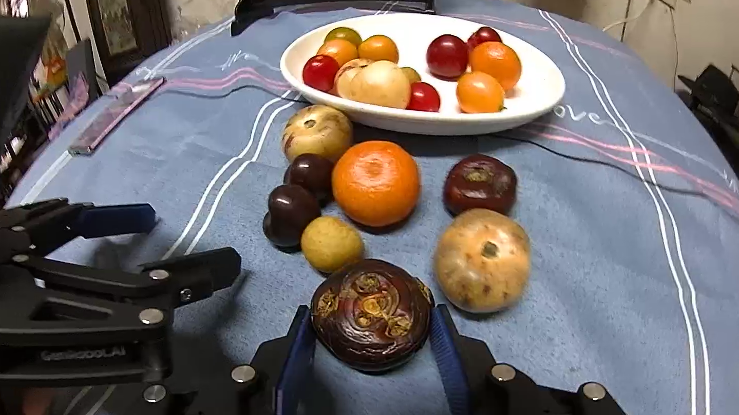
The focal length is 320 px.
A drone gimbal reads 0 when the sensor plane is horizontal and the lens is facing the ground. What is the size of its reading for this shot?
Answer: 42 degrees
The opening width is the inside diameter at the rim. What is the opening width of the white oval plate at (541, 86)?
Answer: 24.4 centimetres
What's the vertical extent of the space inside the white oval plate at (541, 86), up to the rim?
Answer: 2.9 centimetres
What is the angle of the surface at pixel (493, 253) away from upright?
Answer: 83 degrees
